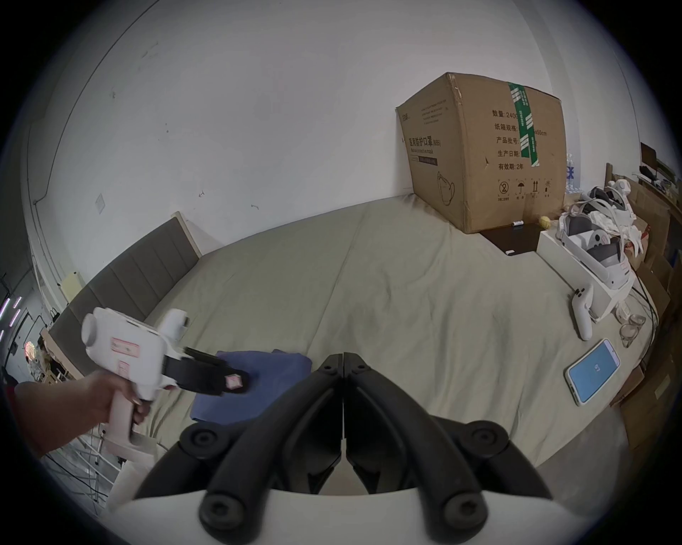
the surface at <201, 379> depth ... 18.3 centimeters
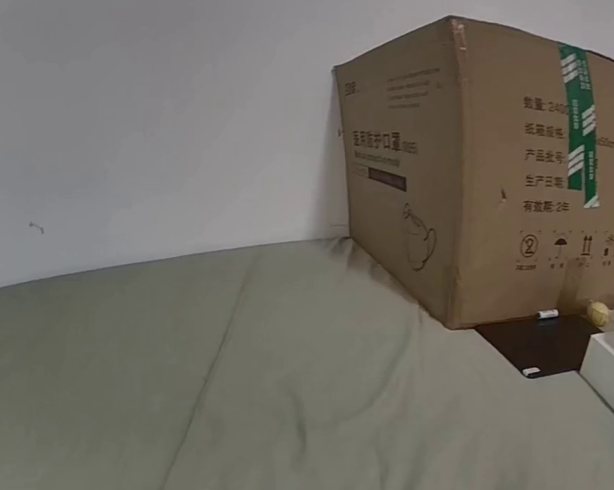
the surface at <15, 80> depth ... 88.9 centimeters
